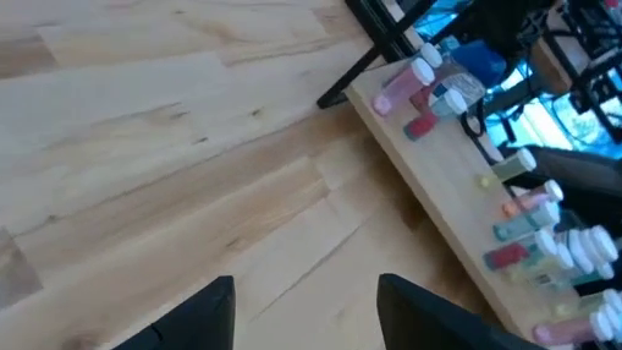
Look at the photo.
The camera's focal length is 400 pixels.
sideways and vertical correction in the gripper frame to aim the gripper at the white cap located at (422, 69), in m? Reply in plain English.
In the gripper frame, pointing the fingers straight at the white cap located at (422, 69) calls for a shift of 0.133 m to the right and 0.066 m up.
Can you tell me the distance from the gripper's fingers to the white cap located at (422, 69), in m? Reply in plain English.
The distance from the fingertips to the white cap located at (422, 69) is 0.340 m.
